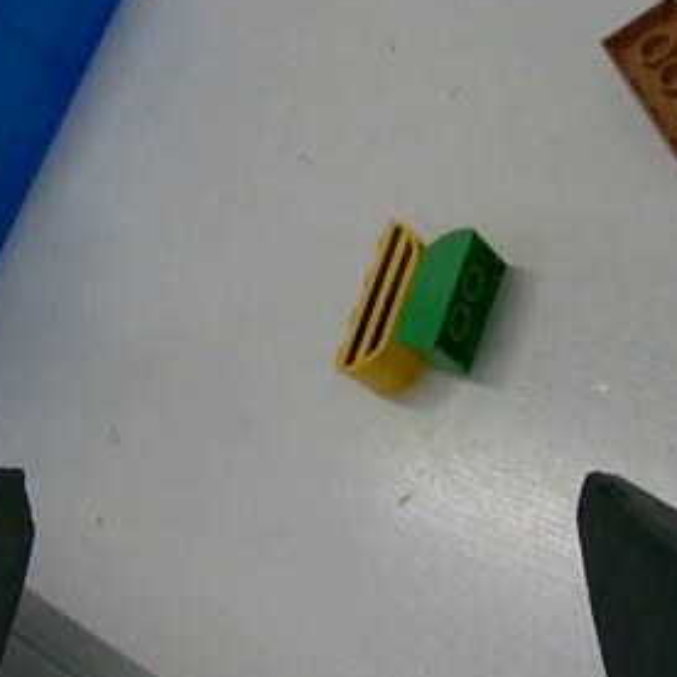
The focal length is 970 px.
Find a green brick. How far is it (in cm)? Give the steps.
Pixel: (459, 271)
Opposite edges: (429, 362), (474, 232)
Size in the image = √((474 − 429)² + (362 − 232)²) = 138 px
True size ≈ 5.0 cm
Distance from the camera = focal length × true size / size in the image = 970 × 5.0 / 138 = 35.1 cm
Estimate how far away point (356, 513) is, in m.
0.375
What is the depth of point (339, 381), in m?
0.401
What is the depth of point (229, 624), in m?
0.390
